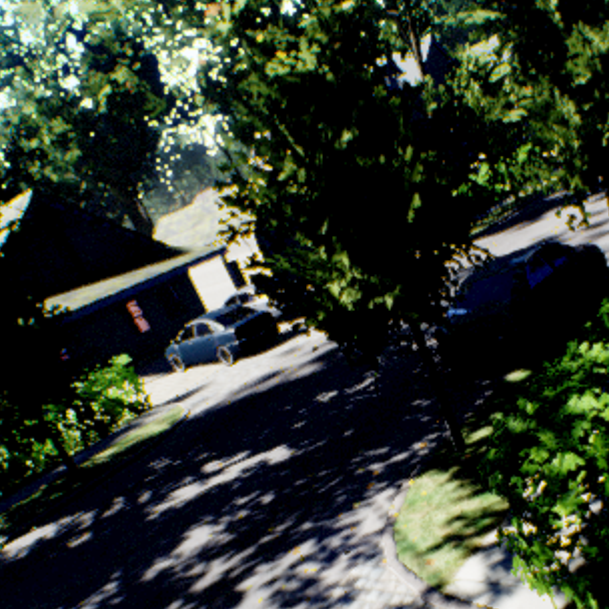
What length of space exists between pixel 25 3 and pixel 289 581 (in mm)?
25262

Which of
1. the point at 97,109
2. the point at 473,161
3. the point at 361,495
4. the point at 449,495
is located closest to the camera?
the point at 449,495

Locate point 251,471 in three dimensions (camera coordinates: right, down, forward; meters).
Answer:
(-0.91, 3.10, 11.75)

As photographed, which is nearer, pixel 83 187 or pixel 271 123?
pixel 271 123

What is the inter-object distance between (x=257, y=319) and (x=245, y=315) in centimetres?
55

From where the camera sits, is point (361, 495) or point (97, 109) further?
point (97, 109)

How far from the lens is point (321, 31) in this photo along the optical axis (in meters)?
6.74

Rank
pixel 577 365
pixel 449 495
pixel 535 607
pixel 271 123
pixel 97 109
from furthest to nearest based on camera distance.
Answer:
1. pixel 97 109
2. pixel 449 495
3. pixel 271 123
4. pixel 577 365
5. pixel 535 607

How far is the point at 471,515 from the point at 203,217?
36.2m

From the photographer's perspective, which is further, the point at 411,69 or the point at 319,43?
the point at 411,69

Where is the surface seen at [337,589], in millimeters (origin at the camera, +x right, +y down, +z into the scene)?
(371, 3248, 6910)

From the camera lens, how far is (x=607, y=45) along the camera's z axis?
12.4 meters

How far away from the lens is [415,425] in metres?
10.6

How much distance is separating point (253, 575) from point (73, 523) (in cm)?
642

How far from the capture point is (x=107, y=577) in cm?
995

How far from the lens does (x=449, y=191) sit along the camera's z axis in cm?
789

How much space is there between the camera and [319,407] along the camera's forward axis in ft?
45.0

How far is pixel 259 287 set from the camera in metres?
8.22

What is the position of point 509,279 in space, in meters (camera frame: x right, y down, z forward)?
(3.70, -0.43, 11.22)

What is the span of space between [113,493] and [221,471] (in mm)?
2931

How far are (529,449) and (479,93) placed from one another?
98.5 feet

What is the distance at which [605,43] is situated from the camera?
11959 mm

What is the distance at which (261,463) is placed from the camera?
1194 centimetres
